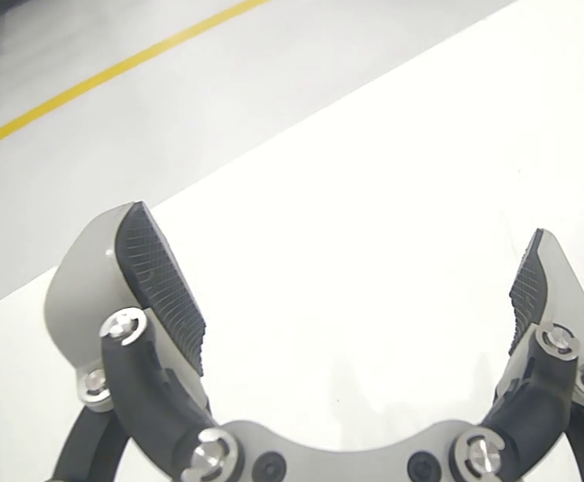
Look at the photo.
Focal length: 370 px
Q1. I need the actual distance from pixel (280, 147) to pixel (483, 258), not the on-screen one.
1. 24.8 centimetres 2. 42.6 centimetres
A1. 1.

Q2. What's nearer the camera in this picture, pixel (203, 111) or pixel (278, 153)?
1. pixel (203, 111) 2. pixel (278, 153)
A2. 2.

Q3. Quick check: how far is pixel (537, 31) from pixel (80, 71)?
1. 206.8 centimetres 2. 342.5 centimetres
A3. 1.

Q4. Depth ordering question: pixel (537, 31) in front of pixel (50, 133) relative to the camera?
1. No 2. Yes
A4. 2.

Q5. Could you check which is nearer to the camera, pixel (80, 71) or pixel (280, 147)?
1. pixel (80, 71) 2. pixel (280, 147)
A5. 2.

